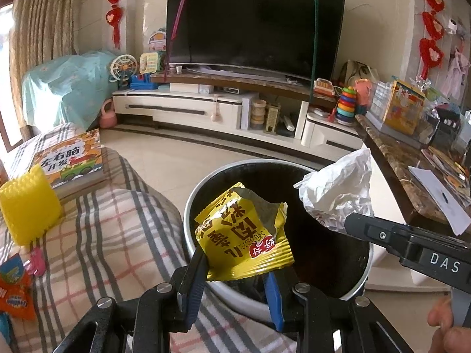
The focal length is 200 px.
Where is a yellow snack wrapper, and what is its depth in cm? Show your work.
Pixel: (241, 237)
Opposite edges: (197, 240), (285, 220)
Apparent span = √((285 - 197)² + (240 - 220)²) = 90 px
Actual span ≈ 4.7 cm
Depth = focal length · actual span / apparent span = 200 · 4.7 / 90 = 10.4 cm
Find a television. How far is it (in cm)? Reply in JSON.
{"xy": [254, 25], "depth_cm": 93.5}
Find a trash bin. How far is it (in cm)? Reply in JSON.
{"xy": [334, 262], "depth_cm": 21.8}
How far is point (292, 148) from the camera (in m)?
1.226
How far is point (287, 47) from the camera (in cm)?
96.8
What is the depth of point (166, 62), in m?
1.168
